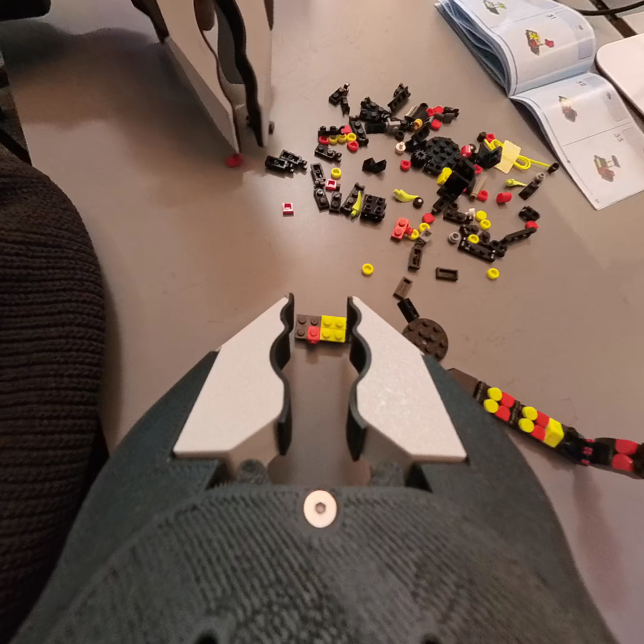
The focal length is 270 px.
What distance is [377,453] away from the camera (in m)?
0.071

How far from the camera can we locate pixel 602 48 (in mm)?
279

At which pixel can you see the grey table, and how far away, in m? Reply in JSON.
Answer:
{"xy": [174, 244], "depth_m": 0.188}

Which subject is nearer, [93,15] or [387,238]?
[387,238]

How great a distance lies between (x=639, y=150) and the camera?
0.250m

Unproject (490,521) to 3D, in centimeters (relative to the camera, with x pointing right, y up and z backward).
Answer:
(3.2, -3.8, -5.2)

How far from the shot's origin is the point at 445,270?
199 mm

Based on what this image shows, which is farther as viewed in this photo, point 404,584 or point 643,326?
point 643,326

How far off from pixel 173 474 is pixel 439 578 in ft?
0.176

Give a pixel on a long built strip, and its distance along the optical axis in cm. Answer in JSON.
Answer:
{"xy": [522, 418], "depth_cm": 17.1}

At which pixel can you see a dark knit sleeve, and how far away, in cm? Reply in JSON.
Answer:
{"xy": [42, 313], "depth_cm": 13.9}

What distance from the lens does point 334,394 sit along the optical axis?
0.171 metres

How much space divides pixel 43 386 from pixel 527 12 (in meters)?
0.497

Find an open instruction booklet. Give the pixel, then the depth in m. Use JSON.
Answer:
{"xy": [557, 87], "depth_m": 0.257}

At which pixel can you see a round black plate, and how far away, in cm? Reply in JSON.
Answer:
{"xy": [425, 336], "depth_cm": 18.4}

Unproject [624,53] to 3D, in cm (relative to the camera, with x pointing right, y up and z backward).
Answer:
(31.4, 27.9, -28.0)

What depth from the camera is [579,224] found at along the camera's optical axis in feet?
0.732

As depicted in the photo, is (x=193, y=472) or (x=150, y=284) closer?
(x=193, y=472)

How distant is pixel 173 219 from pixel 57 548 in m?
0.192

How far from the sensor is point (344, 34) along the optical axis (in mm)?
258

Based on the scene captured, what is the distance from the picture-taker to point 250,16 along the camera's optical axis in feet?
0.548

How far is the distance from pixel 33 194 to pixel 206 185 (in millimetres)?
96

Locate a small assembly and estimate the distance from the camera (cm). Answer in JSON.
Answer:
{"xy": [320, 327], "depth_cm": 17.3}
